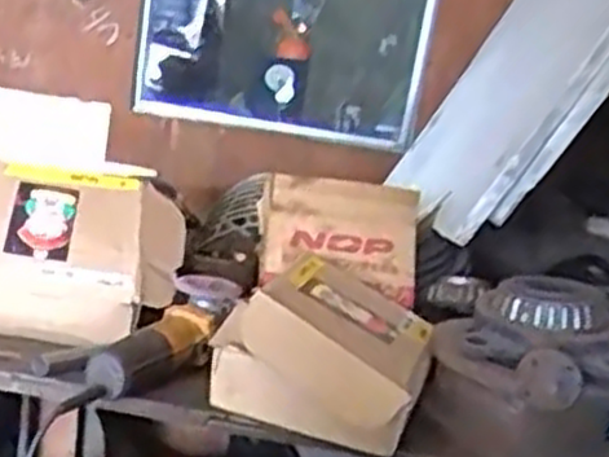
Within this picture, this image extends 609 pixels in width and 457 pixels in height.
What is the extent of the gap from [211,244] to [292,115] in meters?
0.83

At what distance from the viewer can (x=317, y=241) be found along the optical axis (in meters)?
1.30

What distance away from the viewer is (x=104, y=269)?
1.14 m

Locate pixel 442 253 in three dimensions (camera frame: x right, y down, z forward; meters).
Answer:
(0.218, 0.039, 1.530)

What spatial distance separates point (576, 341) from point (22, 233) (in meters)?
0.65

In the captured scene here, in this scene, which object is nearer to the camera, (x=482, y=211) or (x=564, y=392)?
(x=564, y=392)

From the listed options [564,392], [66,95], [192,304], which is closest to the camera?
[564,392]

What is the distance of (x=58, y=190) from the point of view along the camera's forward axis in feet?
3.93

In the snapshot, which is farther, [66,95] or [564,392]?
[66,95]

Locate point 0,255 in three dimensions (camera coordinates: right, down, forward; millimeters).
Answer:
(-369, 33, 1132)

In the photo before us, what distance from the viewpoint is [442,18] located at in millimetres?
2058

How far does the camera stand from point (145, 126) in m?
2.05

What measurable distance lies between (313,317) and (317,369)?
0.336 ft

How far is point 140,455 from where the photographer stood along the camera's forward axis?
2152 millimetres

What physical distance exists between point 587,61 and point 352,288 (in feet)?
1.46

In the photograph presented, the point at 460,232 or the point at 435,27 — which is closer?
the point at 460,232

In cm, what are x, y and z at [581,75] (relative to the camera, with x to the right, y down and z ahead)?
(37.6, -20.9, 133.0)

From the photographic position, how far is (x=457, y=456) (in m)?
1.05

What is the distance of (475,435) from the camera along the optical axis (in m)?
1.06

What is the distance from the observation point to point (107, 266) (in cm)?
114.5

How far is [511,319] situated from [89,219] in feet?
1.72

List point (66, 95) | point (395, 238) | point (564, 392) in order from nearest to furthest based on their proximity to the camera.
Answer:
point (564, 392) < point (395, 238) < point (66, 95)

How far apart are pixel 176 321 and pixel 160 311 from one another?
4.6 centimetres
